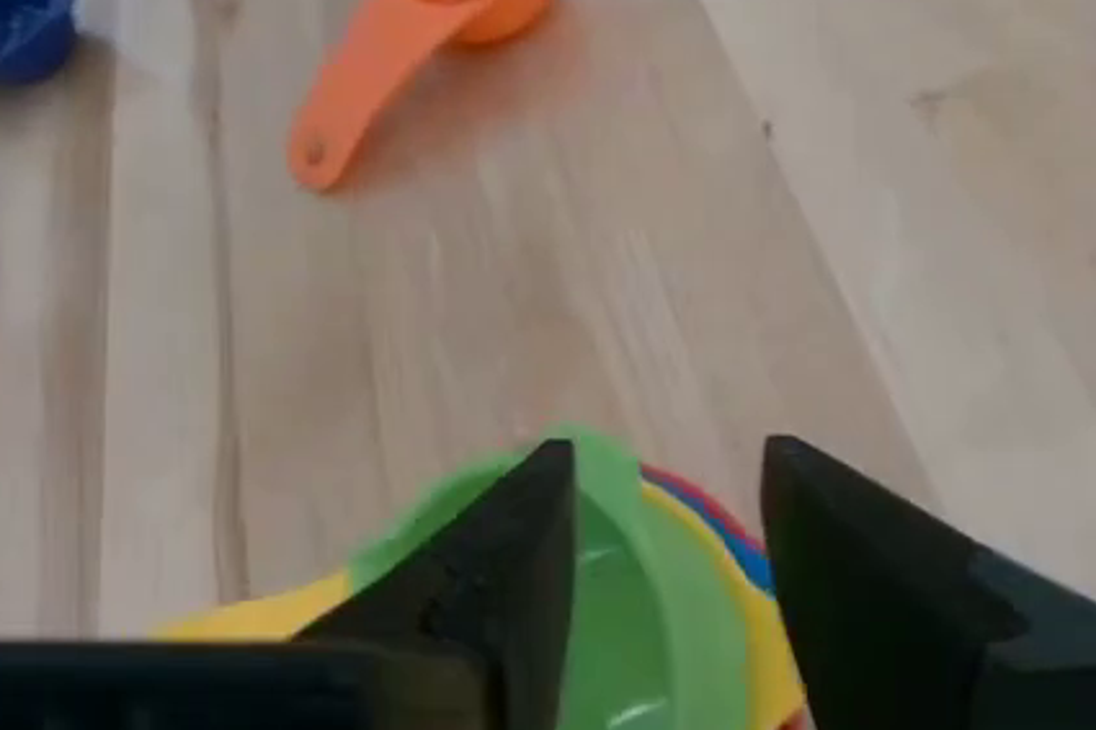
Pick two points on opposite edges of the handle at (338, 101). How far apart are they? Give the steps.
Physical span: about 7.3 cm
Opposite edges: (289, 163), (420, 0)
Span in pixels = sqrt((420 - 289)^2 + (163 - 0)^2) = 209 px
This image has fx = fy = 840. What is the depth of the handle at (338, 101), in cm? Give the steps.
Distance = focal length * physical span / span in pixels = 840 * 7.3 / 209 = 29.3 cm
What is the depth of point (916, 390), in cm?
22.5
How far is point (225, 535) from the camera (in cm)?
24.6
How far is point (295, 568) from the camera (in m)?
0.237
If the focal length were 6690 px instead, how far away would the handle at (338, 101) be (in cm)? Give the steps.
Distance = focal length * physical span / span in pixels = 6690 * 7.3 / 209 = 233.7 cm
